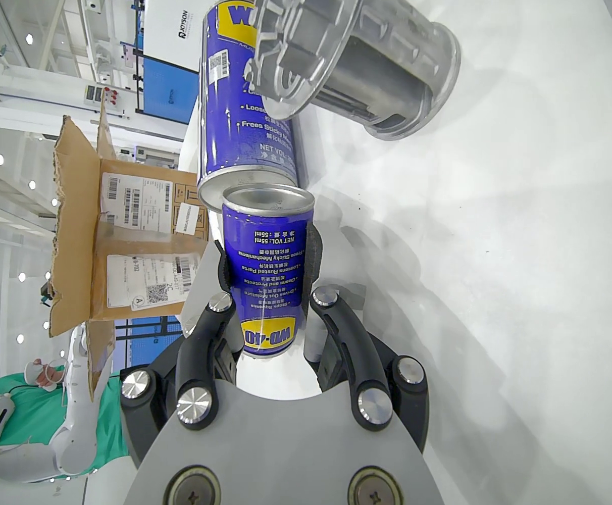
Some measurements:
Is it the spot at column 461, row 263 or the large blue spray can @ column 243, row 97 that's closer to the camera?
The spot at column 461, row 263 is closer to the camera.
How far off is the spot at column 421, row 283 from whoever took this picture? Measure in centimetres.
It's about 9.4 cm away.
How far back from the lens is the spot at column 129, row 195? Measure in centimetres.
I'd say 35.2 cm.
distance camera the spot at column 94, row 222
Measure in centimetres.
It's about 32.9 cm away.
Compute the norm of the vector from the large blue spray can @ column 243, row 97 to the spot at column 421, row 283. Measure in centimetres.
It comes to 14.0 cm.
What is the depth value of the spot at column 191, row 31? Measure in centimetres.
Looks like 253.5 cm.
Guess how far the spot at column 379, row 87 is from the lens. Measure in centimetres.
Looks like 8.1 cm.
Could you estimate how far the spot at column 517, row 264 is from the camera? Measure in centimetres.
I'd say 6.9 cm.
